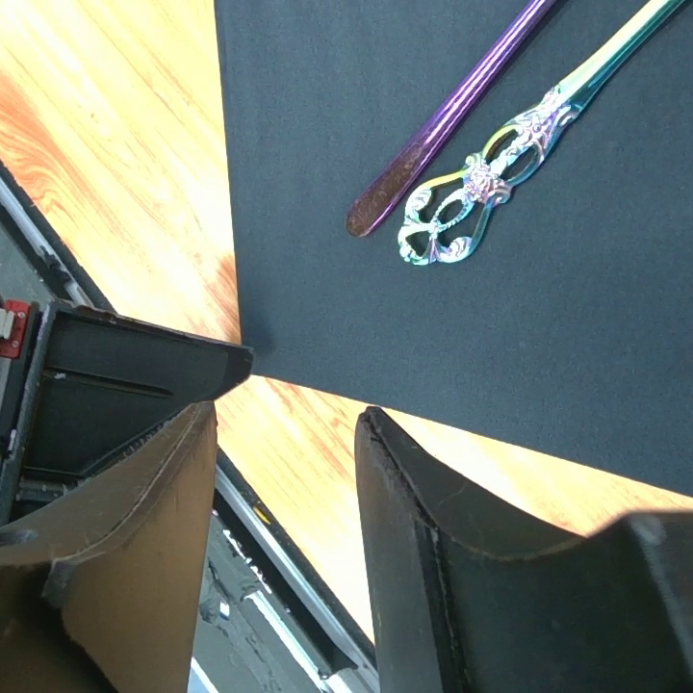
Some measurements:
Looking at the image, the fork @ (450, 114) is positioned relative to the napkin @ (617, 319) in this vertical direction: up.
Horizontally in the image, the napkin @ (617, 319) is, relative to the fork @ (450, 114), to the right.
